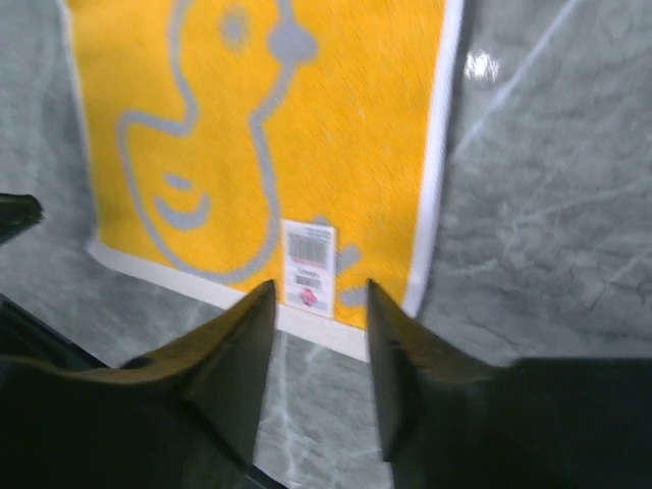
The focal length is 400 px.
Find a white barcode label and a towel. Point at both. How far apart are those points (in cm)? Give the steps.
White barcode label: at (309, 243), depth: about 20.1 cm
Towel: at (238, 117), depth: about 20.2 cm
Difference in the image plane: about 7.3 cm
Depth difference = 20.2 - 20.1 = 0.1 cm
Straight-line distance = sqrt(difference in the image plane^2 + depth difference^2) = sqrt(7.3^2 + 0.1^2) = 7.3 cm
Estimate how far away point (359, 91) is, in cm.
16.9
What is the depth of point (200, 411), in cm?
6.5
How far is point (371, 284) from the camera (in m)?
0.141
